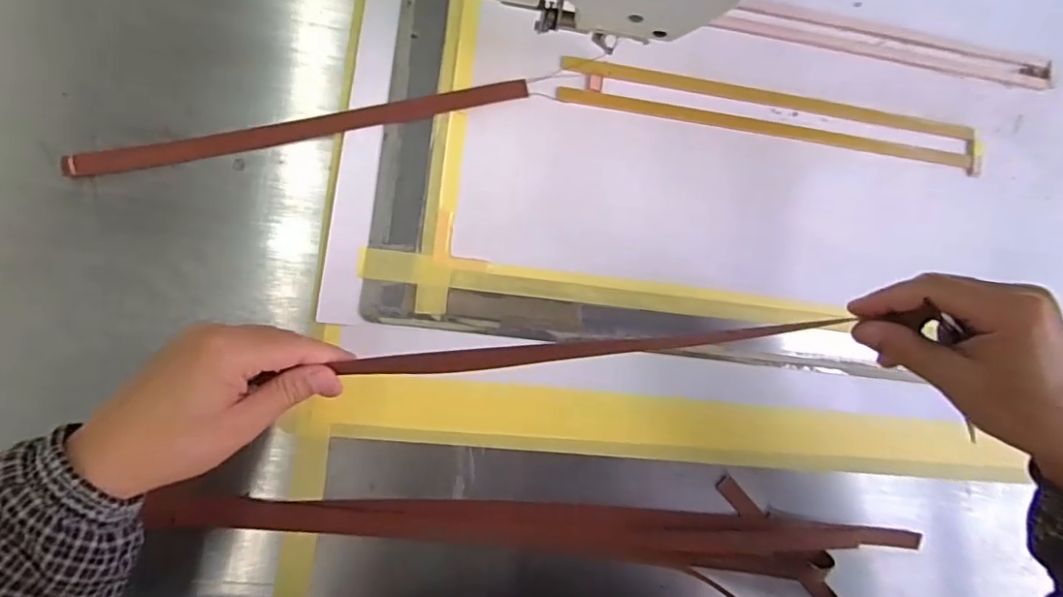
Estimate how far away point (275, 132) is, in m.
0.440
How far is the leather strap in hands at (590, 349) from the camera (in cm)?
38.3
